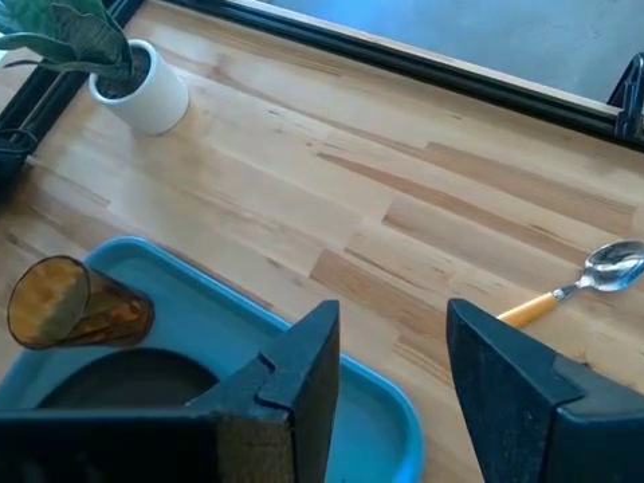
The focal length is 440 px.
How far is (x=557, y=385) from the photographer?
62 mm

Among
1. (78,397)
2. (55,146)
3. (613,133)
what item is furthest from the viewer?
(55,146)

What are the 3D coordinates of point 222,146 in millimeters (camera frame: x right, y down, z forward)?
(-129, -123, 579)

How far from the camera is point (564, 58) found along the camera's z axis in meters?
1.390

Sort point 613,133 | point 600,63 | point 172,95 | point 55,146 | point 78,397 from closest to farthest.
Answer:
point 613,133 → point 78,397 → point 172,95 → point 55,146 → point 600,63

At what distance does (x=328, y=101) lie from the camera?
1.827ft

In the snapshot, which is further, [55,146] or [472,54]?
[472,54]

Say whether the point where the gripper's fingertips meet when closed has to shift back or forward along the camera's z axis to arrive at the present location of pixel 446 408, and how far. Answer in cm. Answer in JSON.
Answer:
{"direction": "forward", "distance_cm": 30.3}

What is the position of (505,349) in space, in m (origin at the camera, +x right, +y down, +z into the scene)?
(0.032, 0.019, 0.074)

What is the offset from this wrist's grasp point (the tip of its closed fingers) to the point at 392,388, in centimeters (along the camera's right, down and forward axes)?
(4.9, 12.2, 30.4)

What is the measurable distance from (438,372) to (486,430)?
0.365 metres

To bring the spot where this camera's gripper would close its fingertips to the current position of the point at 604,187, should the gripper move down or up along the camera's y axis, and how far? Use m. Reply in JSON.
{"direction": "up", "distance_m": 0.076}

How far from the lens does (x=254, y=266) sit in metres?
0.513

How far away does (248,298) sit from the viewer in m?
0.502

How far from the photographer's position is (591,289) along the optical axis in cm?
40.6

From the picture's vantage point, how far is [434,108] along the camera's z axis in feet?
1.682

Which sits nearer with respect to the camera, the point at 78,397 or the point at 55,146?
the point at 78,397

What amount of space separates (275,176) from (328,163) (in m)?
0.067

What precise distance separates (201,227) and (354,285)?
0.684ft

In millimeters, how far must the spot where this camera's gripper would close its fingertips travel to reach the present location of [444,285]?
357

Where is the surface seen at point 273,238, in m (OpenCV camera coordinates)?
(-0.056, -0.004, 0.518)

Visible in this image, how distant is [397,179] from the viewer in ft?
1.632

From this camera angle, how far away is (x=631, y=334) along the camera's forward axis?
0.384 metres

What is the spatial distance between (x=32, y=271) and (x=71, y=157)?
26.3cm

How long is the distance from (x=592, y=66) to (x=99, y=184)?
1485 millimetres

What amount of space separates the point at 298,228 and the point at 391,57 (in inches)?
9.64
